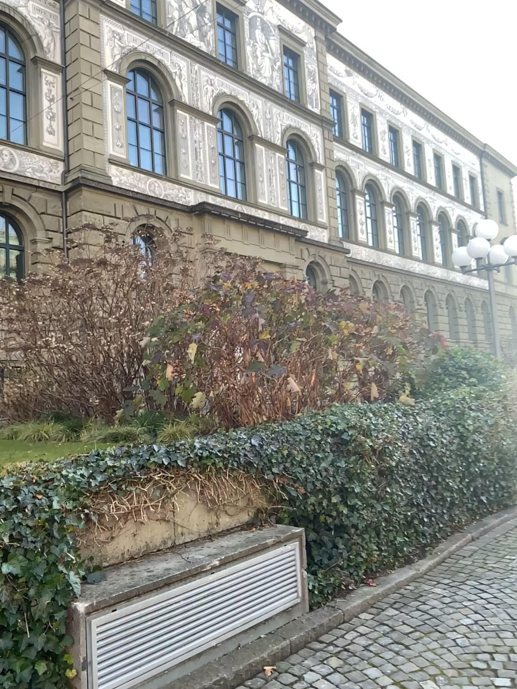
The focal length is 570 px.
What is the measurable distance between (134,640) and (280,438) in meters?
1.83

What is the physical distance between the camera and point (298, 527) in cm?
420

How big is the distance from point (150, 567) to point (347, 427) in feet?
7.46

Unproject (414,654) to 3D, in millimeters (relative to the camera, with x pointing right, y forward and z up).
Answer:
(902, 3293, -1819)

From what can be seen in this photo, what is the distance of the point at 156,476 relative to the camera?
11.4ft

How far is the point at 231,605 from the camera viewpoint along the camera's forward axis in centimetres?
339

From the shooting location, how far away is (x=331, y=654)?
3.32 metres

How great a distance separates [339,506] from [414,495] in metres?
0.93

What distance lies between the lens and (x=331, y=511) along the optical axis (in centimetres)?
439

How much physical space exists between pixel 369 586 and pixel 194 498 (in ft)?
5.14

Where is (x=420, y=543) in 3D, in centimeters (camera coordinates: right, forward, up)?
(140, 493, -178)

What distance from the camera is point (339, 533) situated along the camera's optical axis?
14.7ft

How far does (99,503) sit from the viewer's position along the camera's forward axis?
3.16 metres

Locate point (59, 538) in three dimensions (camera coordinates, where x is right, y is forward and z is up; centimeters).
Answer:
(-94, 273, -96)

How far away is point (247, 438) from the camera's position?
13.7 ft

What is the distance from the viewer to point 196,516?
3.73m
